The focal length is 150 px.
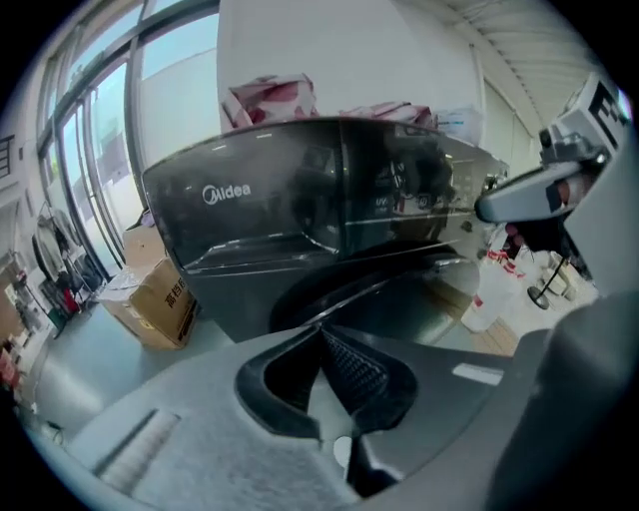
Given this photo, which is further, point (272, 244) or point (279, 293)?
point (279, 293)

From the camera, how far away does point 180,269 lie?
0.151 m

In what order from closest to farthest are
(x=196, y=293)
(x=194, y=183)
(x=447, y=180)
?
(x=194, y=183)
(x=447, y=180)
(x=196, y=293)

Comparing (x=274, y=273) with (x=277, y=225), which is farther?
(x=274, y=273)

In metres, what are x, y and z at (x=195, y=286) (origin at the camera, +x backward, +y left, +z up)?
(-0.166, 0.164, -0.045)

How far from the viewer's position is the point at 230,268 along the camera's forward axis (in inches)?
6.22

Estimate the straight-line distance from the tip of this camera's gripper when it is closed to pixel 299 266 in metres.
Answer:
0.074

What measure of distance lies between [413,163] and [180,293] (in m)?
1.232

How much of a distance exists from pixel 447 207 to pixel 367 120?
0.455ft

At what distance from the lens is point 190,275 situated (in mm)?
157

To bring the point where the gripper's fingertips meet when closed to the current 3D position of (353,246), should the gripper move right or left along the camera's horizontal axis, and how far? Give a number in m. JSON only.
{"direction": "right", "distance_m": 0.030}

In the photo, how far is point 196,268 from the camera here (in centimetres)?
15.3

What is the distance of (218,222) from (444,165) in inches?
9.76

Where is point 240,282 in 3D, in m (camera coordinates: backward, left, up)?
(-0.169, 0.095, -0.036)

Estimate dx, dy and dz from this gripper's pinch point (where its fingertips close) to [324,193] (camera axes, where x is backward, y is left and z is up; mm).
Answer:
(-21, 2, 108)

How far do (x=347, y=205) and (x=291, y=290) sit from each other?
0.120 m

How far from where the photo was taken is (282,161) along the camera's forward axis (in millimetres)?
113

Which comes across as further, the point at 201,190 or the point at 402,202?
the point at 402,202

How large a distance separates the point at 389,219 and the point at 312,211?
0.270 feet

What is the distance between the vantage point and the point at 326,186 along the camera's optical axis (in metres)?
0.127

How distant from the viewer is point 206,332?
772 mm

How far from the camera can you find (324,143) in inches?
4.30

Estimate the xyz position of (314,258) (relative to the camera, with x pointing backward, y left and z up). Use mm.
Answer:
(-163, 5, -6)

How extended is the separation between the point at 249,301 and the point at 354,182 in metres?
0.190

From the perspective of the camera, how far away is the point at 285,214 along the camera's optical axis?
0.136 meters

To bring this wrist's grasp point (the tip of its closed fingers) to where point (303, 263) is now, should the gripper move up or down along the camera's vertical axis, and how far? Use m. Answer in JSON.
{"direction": "up", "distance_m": 0.042}

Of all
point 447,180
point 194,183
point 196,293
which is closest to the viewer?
point 194,183
